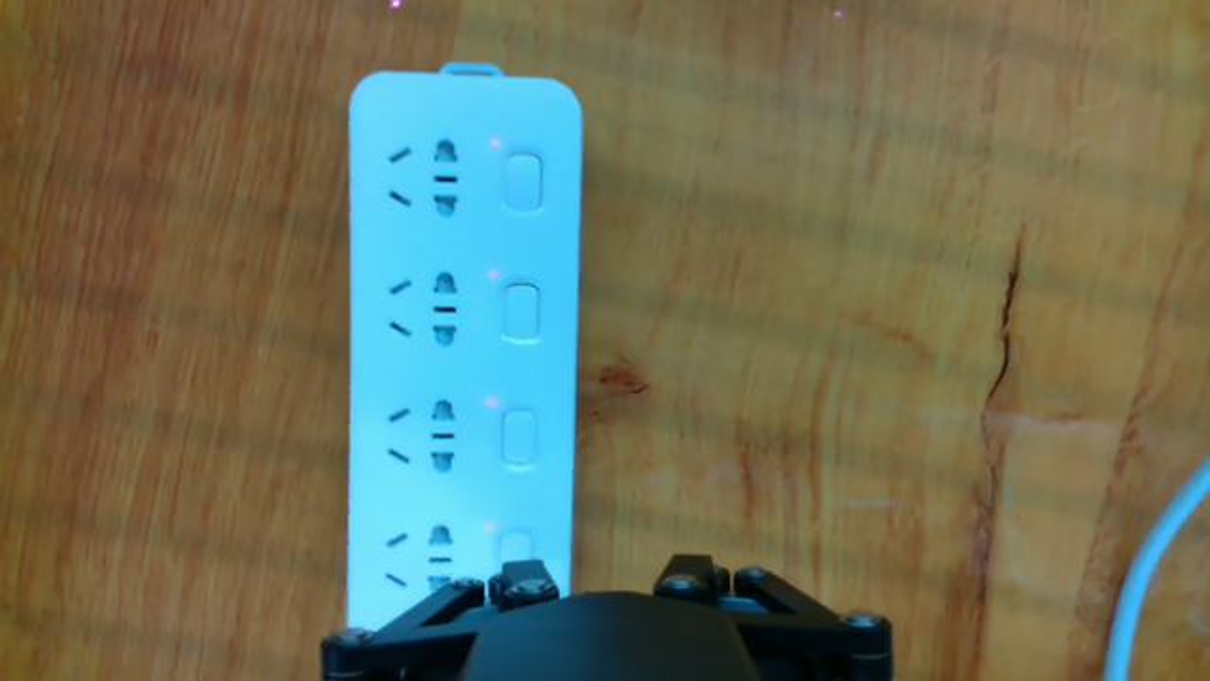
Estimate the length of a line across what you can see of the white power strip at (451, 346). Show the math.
Real size ≈ 7.3 cm
Edge pixels: (353, 346), (576, 347)
Apparent size = √((576 - 353)² + (347 - 346)²) = 223 px
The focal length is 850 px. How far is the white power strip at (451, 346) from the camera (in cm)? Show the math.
Distance = focal length × real size / apparent size = 850 × 7.3 / 223 = 27.8 cm
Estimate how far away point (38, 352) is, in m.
0.30
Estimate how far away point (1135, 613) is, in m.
0.33
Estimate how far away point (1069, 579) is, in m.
0.33
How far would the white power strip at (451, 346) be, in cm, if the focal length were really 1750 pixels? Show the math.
Distance = focal length × real size / apparent size = 1750 × 7.3 / 223 = 57.3 cm
